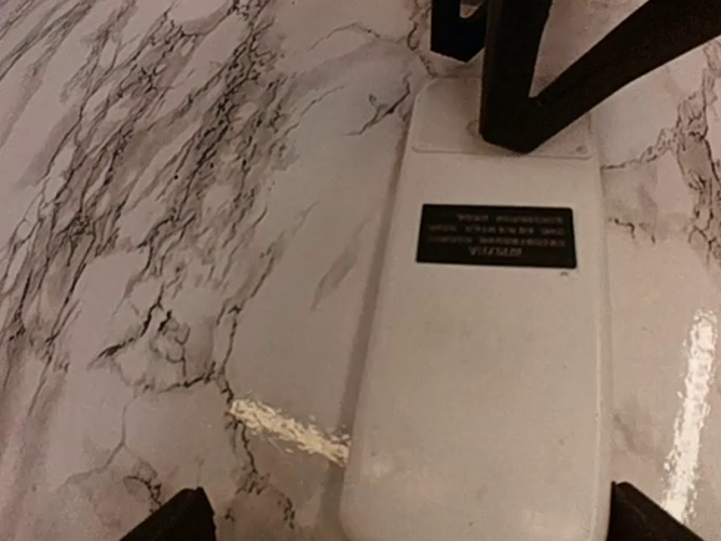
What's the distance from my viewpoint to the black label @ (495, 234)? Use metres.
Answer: 0.112 metres.
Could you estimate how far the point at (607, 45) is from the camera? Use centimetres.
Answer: 9.7 centimetres.
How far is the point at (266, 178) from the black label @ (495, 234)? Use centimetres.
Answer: 8.3 centimetres.
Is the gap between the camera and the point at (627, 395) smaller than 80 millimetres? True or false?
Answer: False.
